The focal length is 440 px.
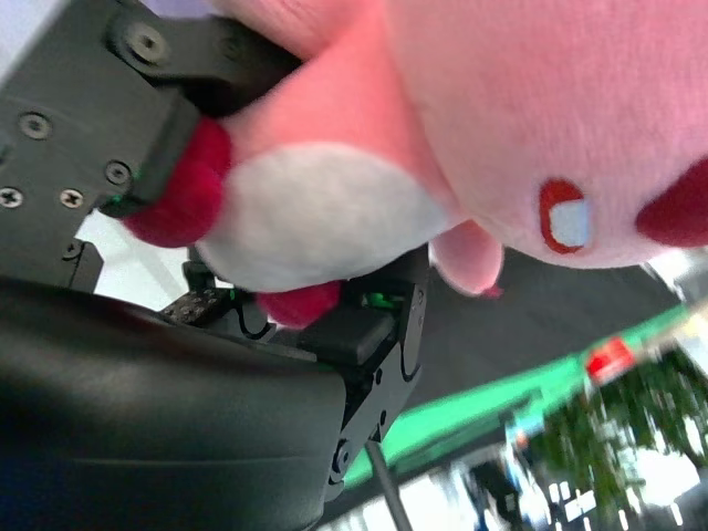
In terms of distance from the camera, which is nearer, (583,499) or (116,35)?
(116,35)

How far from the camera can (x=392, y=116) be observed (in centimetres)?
8.2

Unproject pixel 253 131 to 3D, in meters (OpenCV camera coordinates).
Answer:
(-0.020, -0.026, 0.084)

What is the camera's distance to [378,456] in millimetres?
686

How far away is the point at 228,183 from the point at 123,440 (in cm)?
5.1

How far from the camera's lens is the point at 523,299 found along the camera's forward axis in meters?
0.853

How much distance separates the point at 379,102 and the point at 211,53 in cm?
3.1

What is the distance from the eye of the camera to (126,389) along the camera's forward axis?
0.055 meters

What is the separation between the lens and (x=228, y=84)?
0.080m

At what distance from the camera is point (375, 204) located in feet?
0.283

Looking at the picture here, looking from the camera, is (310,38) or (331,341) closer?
(310,38)

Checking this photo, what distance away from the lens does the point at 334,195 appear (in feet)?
0.276

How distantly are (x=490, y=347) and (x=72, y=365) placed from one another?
0.811 m

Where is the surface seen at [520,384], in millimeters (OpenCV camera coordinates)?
(315, 223, 838)

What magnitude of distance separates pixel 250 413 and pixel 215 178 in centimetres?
4.4

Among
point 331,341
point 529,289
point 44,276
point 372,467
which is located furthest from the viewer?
point 529,289

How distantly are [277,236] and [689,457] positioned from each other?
13.545 feet

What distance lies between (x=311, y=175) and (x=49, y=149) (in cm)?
4.1

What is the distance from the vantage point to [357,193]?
8.4 centimetres

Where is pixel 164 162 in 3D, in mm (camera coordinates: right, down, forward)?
(-33, -18, 74)

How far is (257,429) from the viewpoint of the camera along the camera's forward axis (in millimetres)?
67

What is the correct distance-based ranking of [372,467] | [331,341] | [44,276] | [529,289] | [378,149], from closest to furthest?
[44,276] < [378,149] < [331,341] < [372,467] < [529,289]
